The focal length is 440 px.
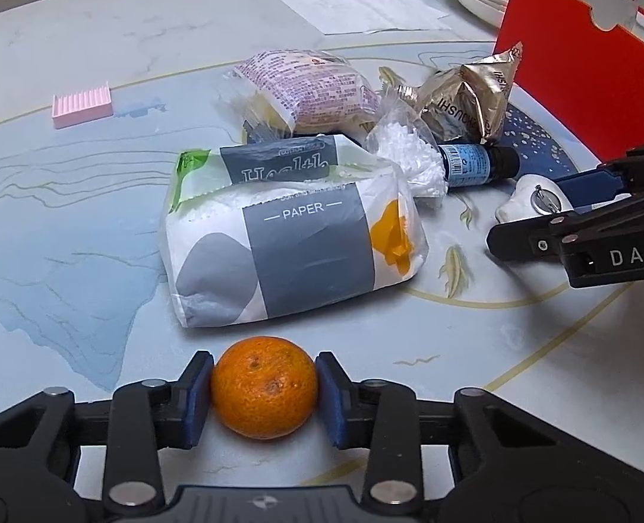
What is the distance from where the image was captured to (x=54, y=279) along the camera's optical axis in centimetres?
18.0

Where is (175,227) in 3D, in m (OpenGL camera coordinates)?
(-0.056, 0.013, -0.165)

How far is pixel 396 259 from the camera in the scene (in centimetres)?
17.9

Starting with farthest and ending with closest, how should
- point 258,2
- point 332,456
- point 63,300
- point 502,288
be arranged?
point 258,2
point 502,288
point 63,300
point 332,456

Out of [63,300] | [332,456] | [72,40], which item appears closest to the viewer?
[332,456]

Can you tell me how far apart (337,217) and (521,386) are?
0.366ft

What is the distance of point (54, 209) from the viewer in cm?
20.6

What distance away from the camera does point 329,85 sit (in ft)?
0.786

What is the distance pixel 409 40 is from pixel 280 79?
225 mm

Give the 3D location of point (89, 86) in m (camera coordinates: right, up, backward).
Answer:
(-0.172, 0.133, -0.284)

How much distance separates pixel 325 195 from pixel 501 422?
0.355 ft

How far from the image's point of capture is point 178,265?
0.163 m

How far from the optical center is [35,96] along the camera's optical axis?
0.273m

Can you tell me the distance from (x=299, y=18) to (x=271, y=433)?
1.303 feet

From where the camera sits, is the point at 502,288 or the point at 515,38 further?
the point at 515,38

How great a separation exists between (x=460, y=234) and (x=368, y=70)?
178 mm

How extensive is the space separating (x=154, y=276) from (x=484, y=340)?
6.01 inches

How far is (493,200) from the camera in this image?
0.255m

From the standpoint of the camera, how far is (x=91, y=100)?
10.24 inches

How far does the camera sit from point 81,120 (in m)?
0.252

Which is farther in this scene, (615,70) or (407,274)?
(615,70)

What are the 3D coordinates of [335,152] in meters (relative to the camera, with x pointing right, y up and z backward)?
(0.006, 0.043, -0.171)

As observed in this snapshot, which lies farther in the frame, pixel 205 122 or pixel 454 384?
pixel 205 122
